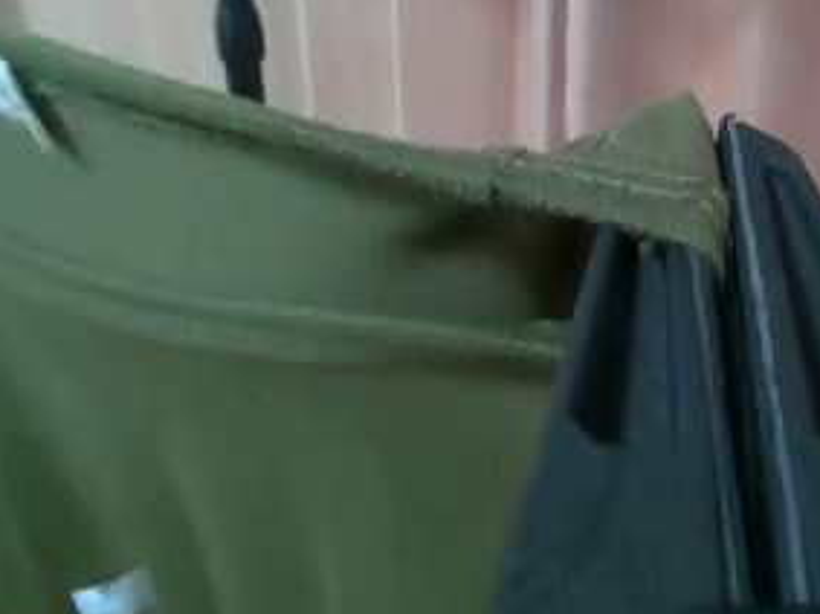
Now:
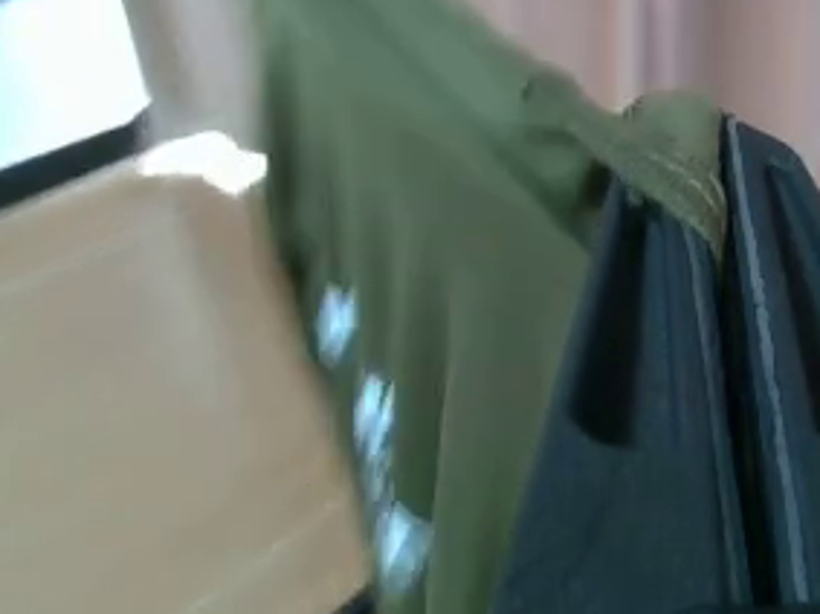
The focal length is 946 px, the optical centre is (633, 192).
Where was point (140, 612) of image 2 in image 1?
out of view
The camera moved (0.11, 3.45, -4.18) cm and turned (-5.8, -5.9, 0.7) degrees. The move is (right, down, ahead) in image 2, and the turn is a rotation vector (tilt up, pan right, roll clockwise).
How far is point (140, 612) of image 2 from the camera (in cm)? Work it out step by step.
Match in image 1: out of view, so can't triangulate
Depth ≈ 109.5 cm
